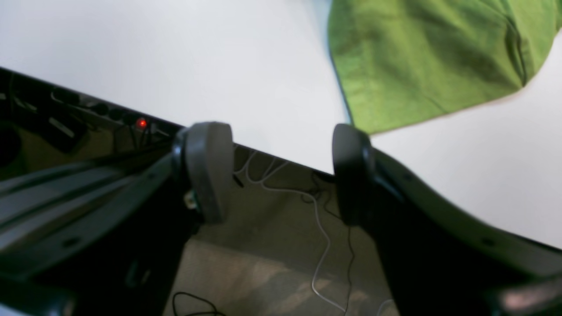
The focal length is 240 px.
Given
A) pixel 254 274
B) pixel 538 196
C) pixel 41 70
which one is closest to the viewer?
pixel 41 70

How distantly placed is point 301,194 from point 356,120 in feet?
2.818

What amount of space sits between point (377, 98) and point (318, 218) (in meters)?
0.923

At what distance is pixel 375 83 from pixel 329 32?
0.146 feet

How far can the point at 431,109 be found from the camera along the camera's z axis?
0.168m

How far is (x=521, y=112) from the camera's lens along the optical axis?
0.590ft

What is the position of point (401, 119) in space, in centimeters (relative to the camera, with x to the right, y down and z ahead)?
(8.3, -2.7, 16.6)

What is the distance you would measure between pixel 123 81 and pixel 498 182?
27.4cm

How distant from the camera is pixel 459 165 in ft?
0.586

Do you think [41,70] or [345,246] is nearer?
[41,70]

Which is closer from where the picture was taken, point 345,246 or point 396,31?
point 396,31

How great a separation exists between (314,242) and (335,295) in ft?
0.965

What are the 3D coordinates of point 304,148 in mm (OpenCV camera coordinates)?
(16, -7, 164)

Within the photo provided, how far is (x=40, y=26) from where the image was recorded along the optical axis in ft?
0.439

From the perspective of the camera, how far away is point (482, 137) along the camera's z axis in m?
0.178

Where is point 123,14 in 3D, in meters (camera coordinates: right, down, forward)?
(-0.092, -0.084, 0.138)

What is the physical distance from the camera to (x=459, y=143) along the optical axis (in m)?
0.176

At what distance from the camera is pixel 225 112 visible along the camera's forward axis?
0.506 ft

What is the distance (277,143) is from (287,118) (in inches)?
0.70

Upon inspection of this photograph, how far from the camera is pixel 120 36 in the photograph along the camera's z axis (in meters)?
0.140

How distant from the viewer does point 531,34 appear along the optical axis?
16.5 cm

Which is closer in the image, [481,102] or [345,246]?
[481,102]

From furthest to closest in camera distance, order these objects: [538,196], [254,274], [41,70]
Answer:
1. [254,274]
2. [538,196]
3. [41,70]
